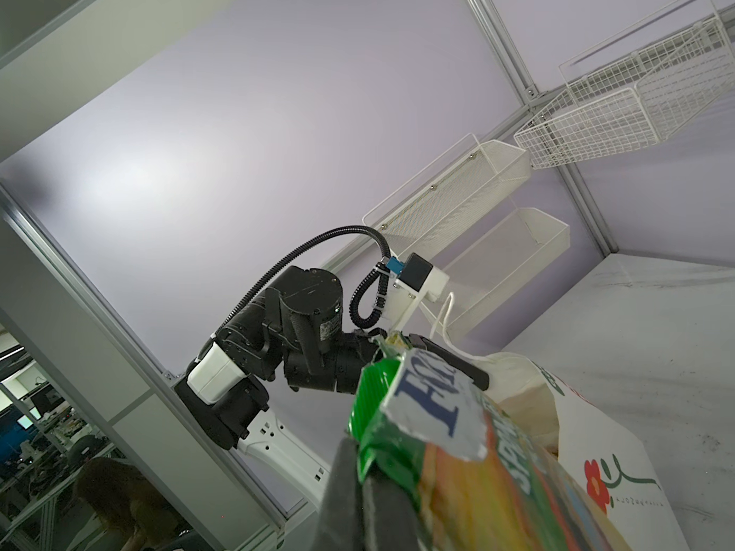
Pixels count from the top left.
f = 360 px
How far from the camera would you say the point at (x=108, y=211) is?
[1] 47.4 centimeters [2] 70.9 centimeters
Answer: 2
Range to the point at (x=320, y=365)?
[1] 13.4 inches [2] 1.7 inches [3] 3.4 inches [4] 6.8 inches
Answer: 1
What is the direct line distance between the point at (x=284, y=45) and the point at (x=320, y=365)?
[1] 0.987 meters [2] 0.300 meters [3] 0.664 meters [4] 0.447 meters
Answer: 3
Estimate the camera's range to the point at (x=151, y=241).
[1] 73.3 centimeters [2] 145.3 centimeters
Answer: 1
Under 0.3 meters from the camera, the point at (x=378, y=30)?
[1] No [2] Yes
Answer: 1
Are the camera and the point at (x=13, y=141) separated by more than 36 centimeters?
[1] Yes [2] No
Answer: 1
